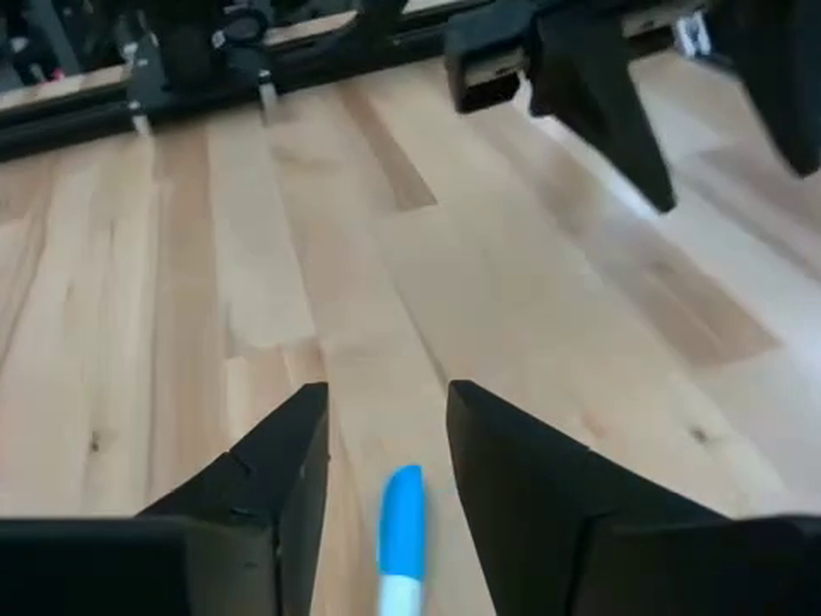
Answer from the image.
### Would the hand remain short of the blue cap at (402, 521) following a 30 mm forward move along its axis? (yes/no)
Yes.

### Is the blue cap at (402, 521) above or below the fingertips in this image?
Below.

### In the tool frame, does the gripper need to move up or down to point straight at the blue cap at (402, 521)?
Down.

